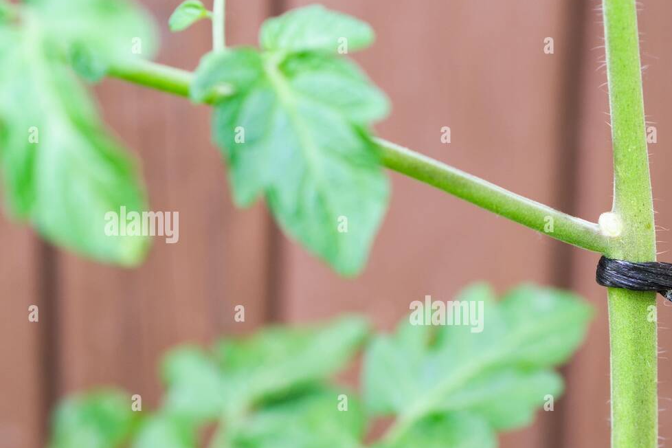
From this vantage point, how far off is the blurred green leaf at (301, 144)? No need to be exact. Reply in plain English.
The camera sees the blurred green leaf at (301, 144) at a depth of 23 centimeters.
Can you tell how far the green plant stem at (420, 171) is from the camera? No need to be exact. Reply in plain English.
The camera is separated from the green plant stem at (420, 171) by 24 centimeters.
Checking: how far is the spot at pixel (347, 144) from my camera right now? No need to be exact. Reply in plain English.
The spot at pixel (347, 144) sits 23 centimeters from the camera.
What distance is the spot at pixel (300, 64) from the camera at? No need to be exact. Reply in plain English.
In this image, the depth of the spot at pixel (300, 64) is roughly 24 centimeters.
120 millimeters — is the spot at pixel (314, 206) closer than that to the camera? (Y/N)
N
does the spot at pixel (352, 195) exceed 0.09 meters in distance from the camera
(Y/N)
Y
